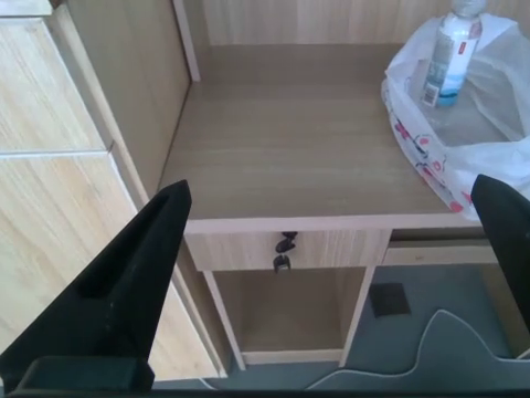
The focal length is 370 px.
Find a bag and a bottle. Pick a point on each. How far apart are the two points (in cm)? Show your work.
Bag: pixel (496, 149), depth ≈ 37.3 cm
Bottle: pixel (458, 33), depth ≈ 46.7 cm
Difference in the image plane ≈ 16.5 cm
Depth difference = 46.7 - 37.3 = 9.4 cm
Total distance = √(difference in the image plane² + depth difference²) = √(16.5² + 9.4²) = 19.0 cm
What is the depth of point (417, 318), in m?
1.10
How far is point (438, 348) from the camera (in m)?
1.05
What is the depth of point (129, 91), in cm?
40.1
